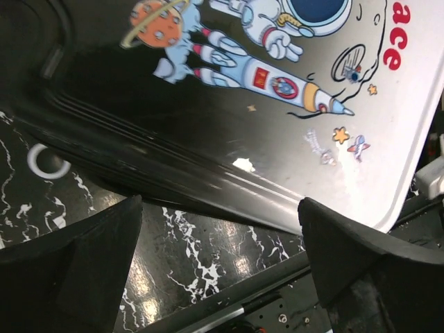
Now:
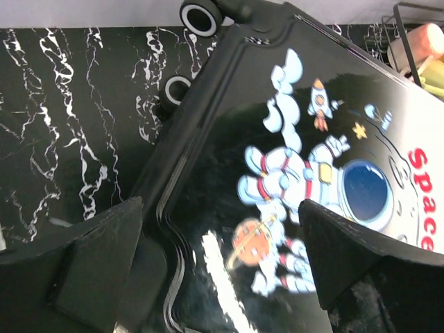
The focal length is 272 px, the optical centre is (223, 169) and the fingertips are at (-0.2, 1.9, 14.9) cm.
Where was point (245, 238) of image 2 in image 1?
[147, 17]
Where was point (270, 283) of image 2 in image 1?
[179, 71]
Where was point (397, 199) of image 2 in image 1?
[357, 2]
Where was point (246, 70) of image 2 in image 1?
out of view
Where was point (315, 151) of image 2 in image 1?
out of view
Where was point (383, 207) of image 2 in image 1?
[338, 10]
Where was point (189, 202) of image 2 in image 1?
out of view
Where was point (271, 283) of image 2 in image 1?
[180, 71]
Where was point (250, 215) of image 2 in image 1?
out of view
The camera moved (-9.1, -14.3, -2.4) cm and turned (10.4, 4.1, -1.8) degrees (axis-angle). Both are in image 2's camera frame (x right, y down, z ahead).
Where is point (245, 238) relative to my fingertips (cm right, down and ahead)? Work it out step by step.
In image 1: (147, 17)
Lens distortion: small
With the camera's turn undone = (147, 17) rotated by (-10.4, -4.1, 1.8) degrees = (136, 72)
Parallax in y = 72 - 238 = -166 px
Pixels from centre = 72 - 169 = -97 px
Depth = (focal length × move down - pixels from centre × move ahead) / parallax = (272 × (-14.3) - (-97) × (-2.4)) / (-166) = (-3889.6 - 232.8) / (-166) = -4122.4 / (-166) = 24.8 cm
Right of the camera = (x - centre x) × depth / focal length = (245 - 223) × 24.8 / 272 = 2.0 cm
Down from the camera = (y - centre y) × depth / focal length = (238 - 169) × 24.8 / 272 = 6.3 cm
From the fingertips = (right, down, depth) - fingertips = (2.0, 6.3, 24.8) - (-0.2, 1.9, 14.9) = (2.2, 4.4, 9.9) cm
Between the fingers? no
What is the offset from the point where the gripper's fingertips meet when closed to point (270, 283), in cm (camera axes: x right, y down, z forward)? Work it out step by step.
In image 1: (179, 71)
Lens distortion: small
With the camera's turn undone = (179, 71) rotated by (-10.4, -4.1, 1.8) degrees = (164, 121)
Parallax in y = 121 - 283 = -162 px
Pixels from centre = 121 - 169 = -48 px
Depth = (focal length × move down - pixels from centre × move ahead) / parallax = (272 × (-14.3) - (-48) × (-2.4)) / (-162) = (-3889.6 - 115.2) / (-162) = -4004.8 / (-162) = 24.7 cm
Right of the camera ≈ 4.4 cm
Down from the camera ≈ 10.5 cm
From the fingertips = (right, down, depth) - fingertips = (4.4, 10.5, 24.7) - (-0.2, 1.9, 14.9) = (4.6, 8.6, 9.8) cm
Between the fingers? no
